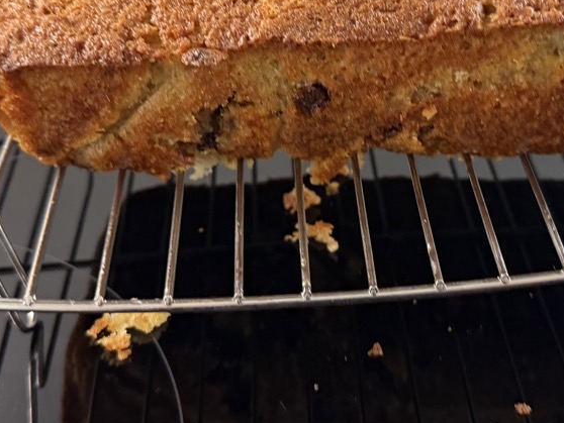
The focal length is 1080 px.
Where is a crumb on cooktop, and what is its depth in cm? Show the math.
Pixel: (124, 331)
Edge pixels: (94, 341), (170, 316)
Span in the image = √((170 − 94)² + (341 − 316)²) = 80 px
Real span ≈ 2.3 cm
Distance = focal length × real span ÷ span in the image = 1080 × 2.3 ÷ 80 = 31.1 cm
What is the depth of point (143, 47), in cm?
29.0
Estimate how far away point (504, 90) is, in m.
0.310
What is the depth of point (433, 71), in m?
0.303
